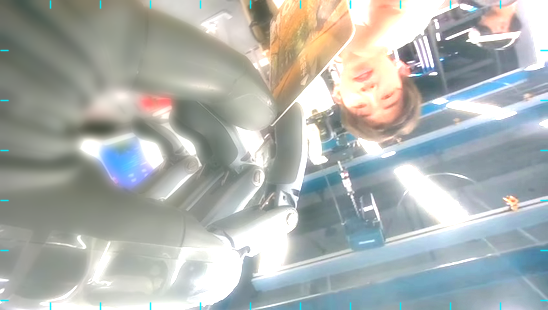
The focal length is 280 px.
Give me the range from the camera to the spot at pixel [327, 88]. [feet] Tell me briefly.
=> Close to 6.6 ft.
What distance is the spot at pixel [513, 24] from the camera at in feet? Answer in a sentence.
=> The camera is 5.9 ft from the spot at pixel [513, 24].
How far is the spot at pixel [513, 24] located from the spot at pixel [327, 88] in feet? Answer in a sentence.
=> My estimate is 4.1 ft.
